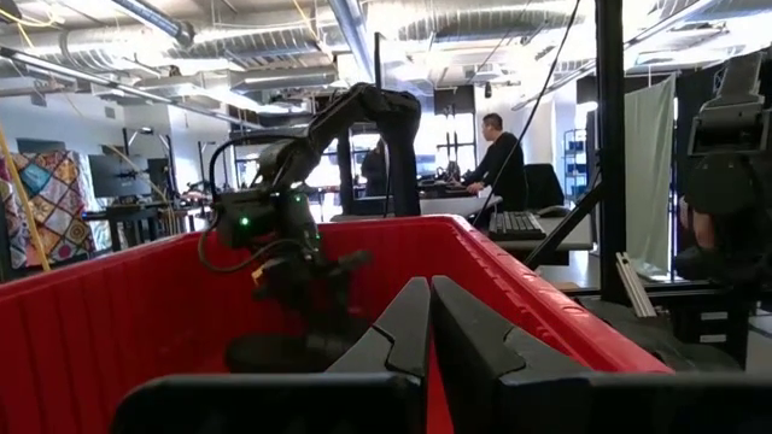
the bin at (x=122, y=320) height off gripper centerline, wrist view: down by 8 inches
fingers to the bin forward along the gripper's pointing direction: 10 inches
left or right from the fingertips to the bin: left
